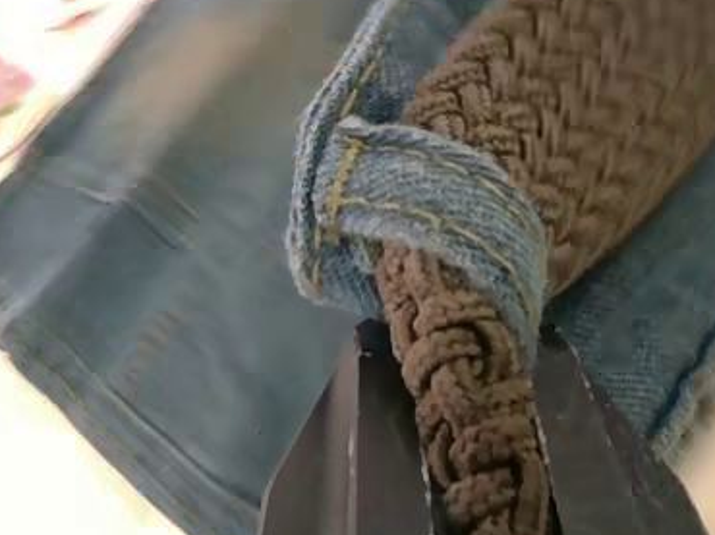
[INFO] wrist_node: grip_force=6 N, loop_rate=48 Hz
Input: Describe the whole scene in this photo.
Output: A brown braided strap, like a woven belt, passes under a blue denim loop with yellow stitching. Dark gripper fingers reach in from the bottom edge on either side of the strap. Blue fabric lies behind it, with a bright, pale surface showing at the left.
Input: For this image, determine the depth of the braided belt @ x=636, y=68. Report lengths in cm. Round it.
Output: 10 centimeters.
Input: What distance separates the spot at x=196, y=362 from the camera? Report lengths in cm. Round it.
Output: 20 centimeters.
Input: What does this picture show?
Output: It shows a close-up of a brown braided belt threaded through a denim belt loop, with dark gripper fingers at the bottom.
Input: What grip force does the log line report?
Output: 6 N
